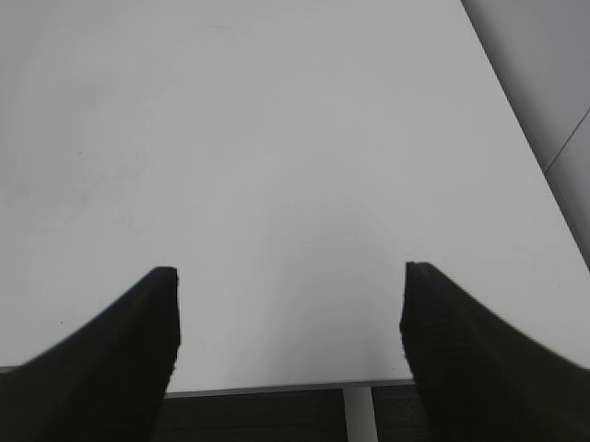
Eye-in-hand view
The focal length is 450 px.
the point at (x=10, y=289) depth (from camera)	36.5 cm
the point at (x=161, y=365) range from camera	10.5 cm
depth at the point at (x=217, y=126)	46.4 cm
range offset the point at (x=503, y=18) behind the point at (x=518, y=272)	17.2 cm
